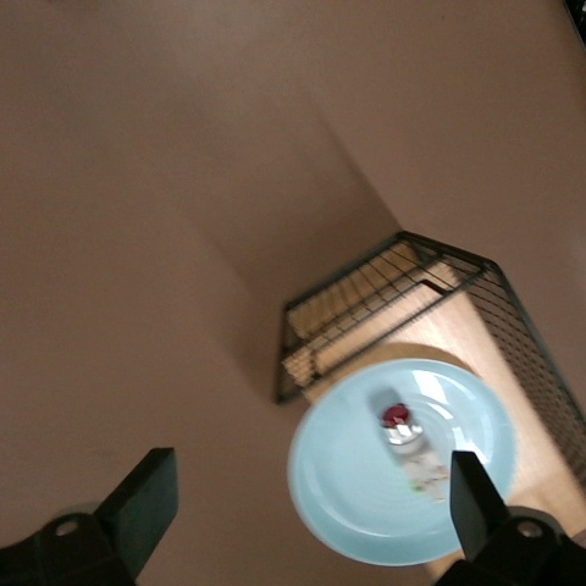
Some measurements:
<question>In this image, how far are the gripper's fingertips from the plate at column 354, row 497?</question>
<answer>0.260 m</answer>
